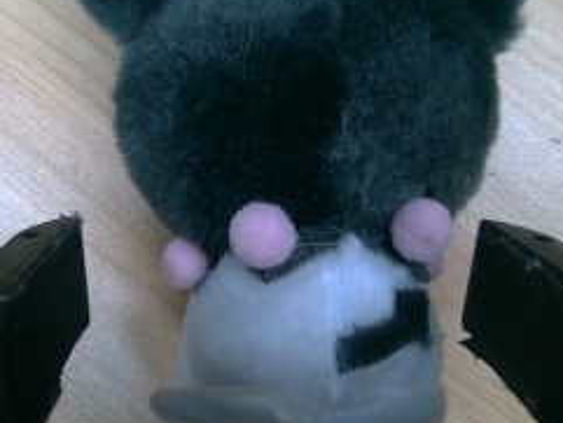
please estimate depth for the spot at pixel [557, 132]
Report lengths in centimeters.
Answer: 13.5 cm.
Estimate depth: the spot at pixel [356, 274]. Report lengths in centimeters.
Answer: 7.3 cm.
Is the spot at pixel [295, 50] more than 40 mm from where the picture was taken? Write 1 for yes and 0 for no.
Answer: 1
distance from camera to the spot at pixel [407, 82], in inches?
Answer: 3.2 in.
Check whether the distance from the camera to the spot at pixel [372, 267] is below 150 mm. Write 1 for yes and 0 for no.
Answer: 1
